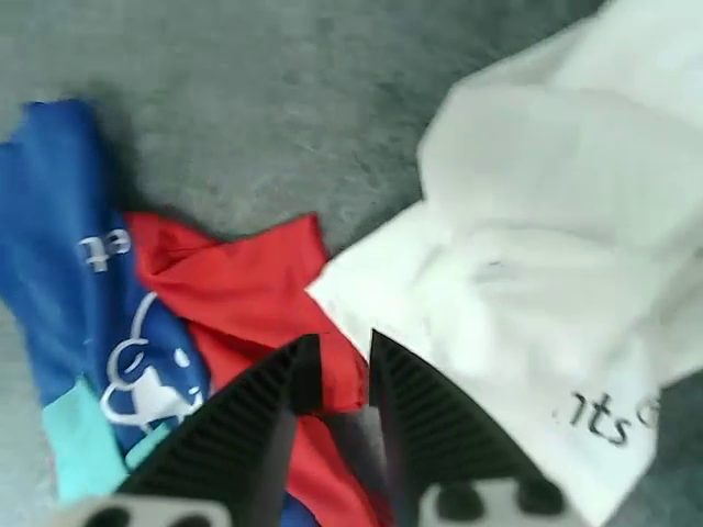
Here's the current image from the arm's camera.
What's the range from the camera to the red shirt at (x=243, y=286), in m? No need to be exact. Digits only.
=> 0.26
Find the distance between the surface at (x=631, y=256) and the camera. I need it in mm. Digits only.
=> 181
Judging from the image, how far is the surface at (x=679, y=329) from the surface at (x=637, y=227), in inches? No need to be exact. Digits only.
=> 2
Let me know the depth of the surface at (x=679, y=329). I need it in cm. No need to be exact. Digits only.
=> 19
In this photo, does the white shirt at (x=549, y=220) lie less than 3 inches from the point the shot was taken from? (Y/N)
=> N
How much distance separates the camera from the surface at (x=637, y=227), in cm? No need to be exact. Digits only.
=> 18
